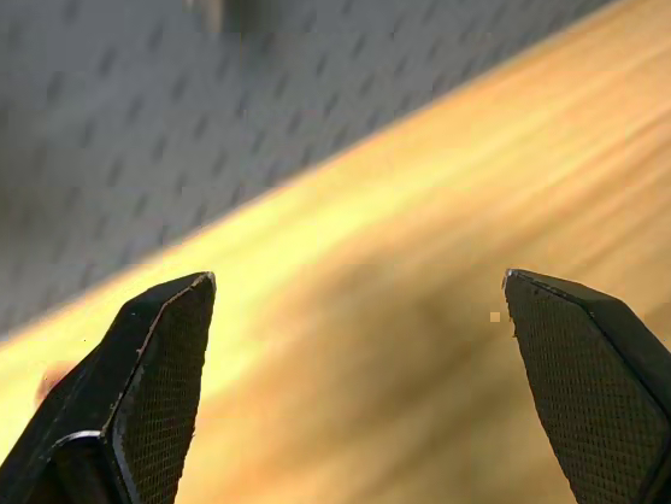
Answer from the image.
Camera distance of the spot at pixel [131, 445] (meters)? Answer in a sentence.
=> The depth at the spot at pixel [131, 445] is 0.06 m.
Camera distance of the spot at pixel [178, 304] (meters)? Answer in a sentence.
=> The depth at the spot at pixel [178, 304] is 0.08 m.
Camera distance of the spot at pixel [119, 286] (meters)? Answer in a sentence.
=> The depth at the spot at pixel [119, 286] is 0.28 m.
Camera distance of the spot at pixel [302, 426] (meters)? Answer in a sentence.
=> The depth at the spot at pixel [302, 426] is 0.21 m.
